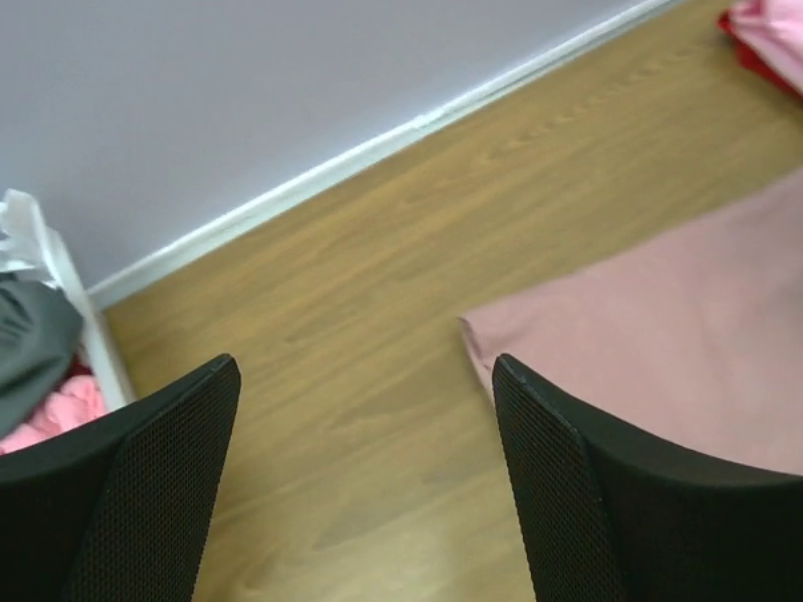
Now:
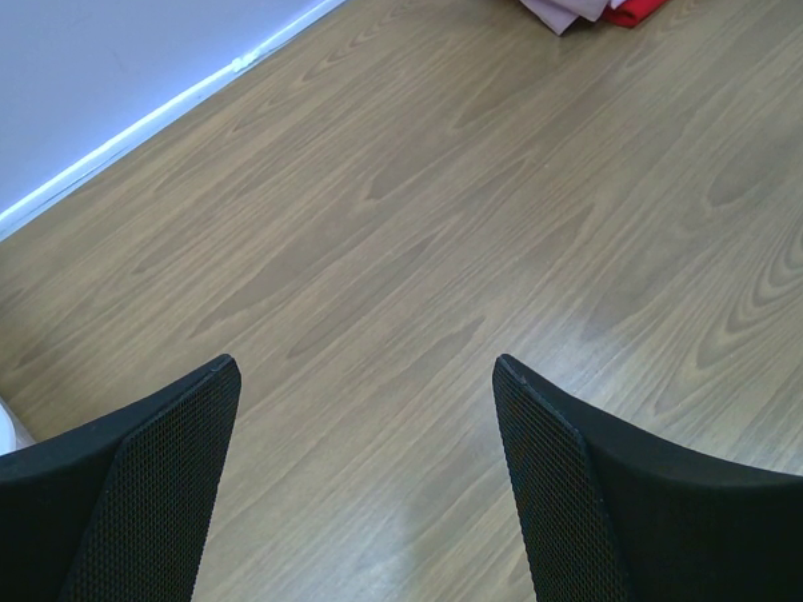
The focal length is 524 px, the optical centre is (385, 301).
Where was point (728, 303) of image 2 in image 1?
out of view
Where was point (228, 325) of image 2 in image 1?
[369, 426]
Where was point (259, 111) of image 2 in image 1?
[436, 185]
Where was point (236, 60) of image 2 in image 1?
[419, 117]
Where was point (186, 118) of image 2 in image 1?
[360, 177]
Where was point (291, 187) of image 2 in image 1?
[456, 284]
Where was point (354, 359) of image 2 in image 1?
[492, 507]
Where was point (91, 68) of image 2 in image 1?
[282, 122]
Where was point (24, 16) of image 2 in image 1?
[234, 77]
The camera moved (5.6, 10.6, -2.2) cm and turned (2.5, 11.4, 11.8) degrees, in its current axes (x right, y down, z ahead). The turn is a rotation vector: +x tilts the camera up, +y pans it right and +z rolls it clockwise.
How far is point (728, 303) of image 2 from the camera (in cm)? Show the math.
Same point in image 1: out of view, so can't triangulate
Depth: about 36.8 cm
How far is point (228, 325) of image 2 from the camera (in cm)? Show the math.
Same point in image 1: (369, 426)
Lens distortion: small
Without the rotation = (369, 426) rotated by (-2.5, -11.4, -11.8) degrees = (292, 465)
Parallax in y = 465 - 325 = 140 px
Pixels from centre = 465 - 301 = 164 px
Depth = (focal length * move down - pixels from centre * move ahead) / parallax = (524 * 10.6 - 164 * (-2.2)) / 140 = (5554.4 - (-360.8)) / 140 = 5915.2 / 140 = 42.3 cm
